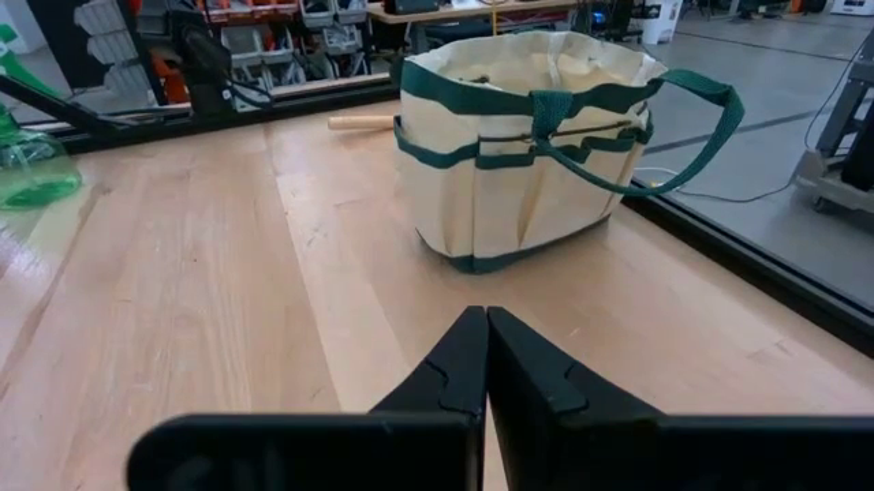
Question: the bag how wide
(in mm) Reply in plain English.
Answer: The real width of the bag is roughly 192 millimetres.

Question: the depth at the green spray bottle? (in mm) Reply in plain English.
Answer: In this image, the depth of the green spray bottle is roughly 472 millimetres.

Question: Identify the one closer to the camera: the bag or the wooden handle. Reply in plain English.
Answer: Between the bag and the wooden handle, the one closer to the camera is the bag.

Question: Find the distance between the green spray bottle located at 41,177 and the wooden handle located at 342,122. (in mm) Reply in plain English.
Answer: A straight line from the green spray bottle located at 41,177 to the wooden handle located at 342,122 would be 339 millimetres long.

